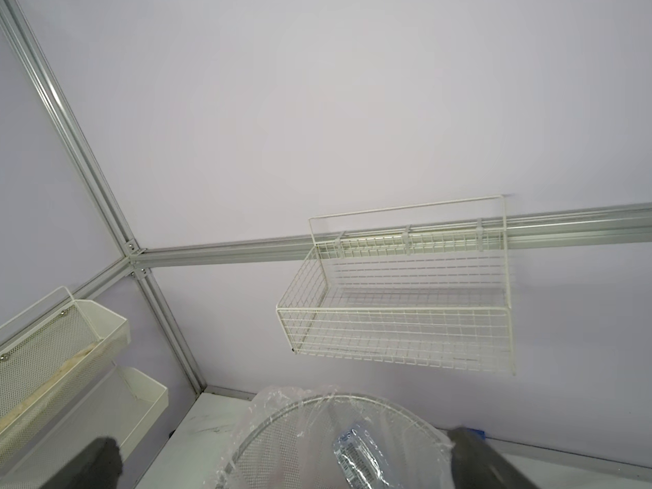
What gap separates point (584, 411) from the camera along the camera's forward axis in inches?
22.85

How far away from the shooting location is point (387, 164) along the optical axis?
493 mm

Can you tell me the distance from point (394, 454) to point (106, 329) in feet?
1.836

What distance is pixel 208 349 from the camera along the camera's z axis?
2.845 ft

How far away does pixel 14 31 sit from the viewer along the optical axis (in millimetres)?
576

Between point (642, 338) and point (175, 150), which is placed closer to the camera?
point (642, 338)

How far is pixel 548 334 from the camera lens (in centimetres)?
54.0

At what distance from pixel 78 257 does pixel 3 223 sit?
0.467 ft

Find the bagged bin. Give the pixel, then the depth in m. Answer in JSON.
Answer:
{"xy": [258, 467], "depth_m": 0.419}

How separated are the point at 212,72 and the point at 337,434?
51.2 centimetres

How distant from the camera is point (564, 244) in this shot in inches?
18.09

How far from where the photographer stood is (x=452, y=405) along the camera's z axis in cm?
66.6

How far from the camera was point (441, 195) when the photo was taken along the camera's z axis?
19.23 inches

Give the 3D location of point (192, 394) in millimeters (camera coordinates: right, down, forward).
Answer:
(-381, 398, 930)

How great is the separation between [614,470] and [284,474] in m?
0.500

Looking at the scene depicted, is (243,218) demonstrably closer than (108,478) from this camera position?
No

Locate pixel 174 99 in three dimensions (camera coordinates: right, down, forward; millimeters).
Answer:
(-254, -226, 554)

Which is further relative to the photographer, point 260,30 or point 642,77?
point 260,30
